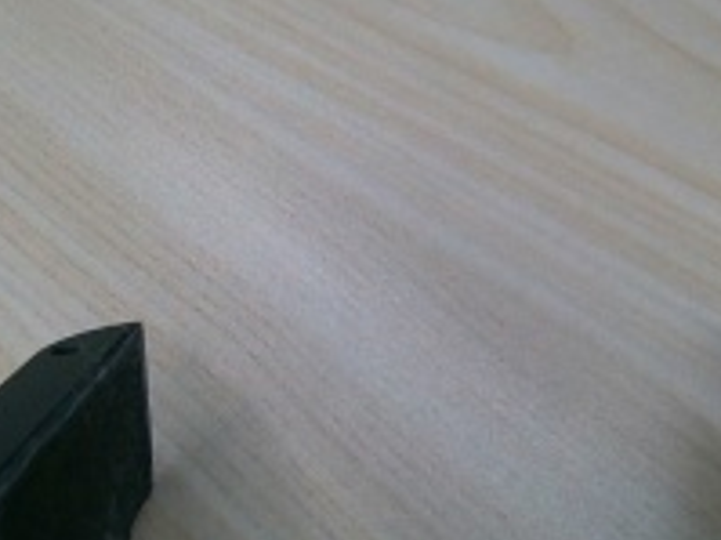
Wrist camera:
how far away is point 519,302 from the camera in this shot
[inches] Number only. 4.6
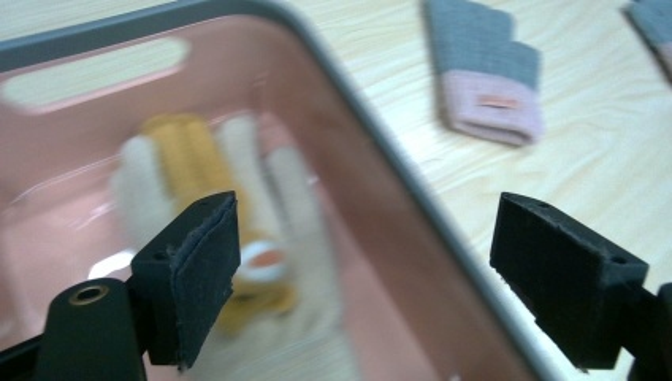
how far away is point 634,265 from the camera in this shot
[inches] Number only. 2.6
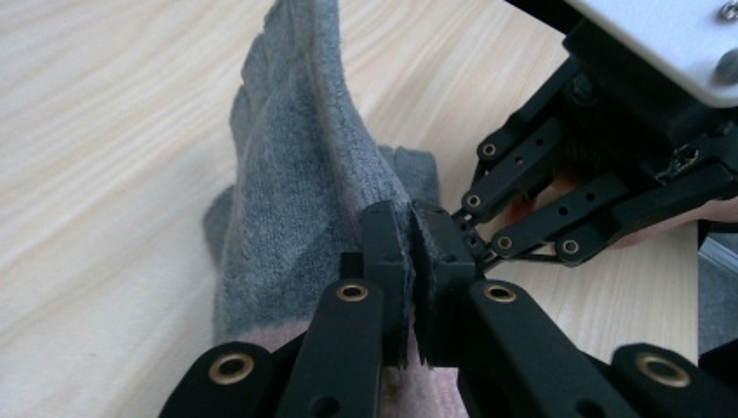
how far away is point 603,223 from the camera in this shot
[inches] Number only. 5.3
